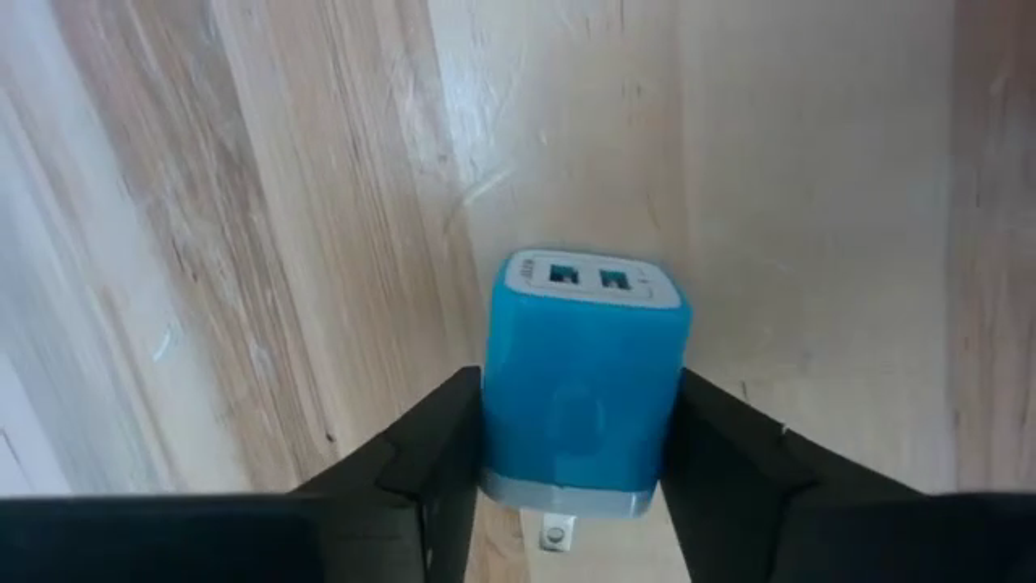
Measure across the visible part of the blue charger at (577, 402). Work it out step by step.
Actual span ~ 3.1 cm
Edge pixels: (481, 390), (670, 414)
Span in the image = sqrt((670 - 481)**2 + (414 - 390)**2) = 191 px
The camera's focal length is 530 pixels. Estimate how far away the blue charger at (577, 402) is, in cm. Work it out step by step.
Distance from the camera = focal length * actual span / span in the image = 530 * 3.1 / 191 = 8.6 cm
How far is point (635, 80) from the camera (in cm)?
9.7
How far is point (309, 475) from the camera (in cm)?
13.7
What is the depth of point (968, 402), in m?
0.11
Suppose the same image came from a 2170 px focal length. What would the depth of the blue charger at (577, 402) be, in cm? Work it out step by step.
Distance from the camera = focal length * actual span / span in the image = 2170 * 3.1 / 191 = 35.2 cm
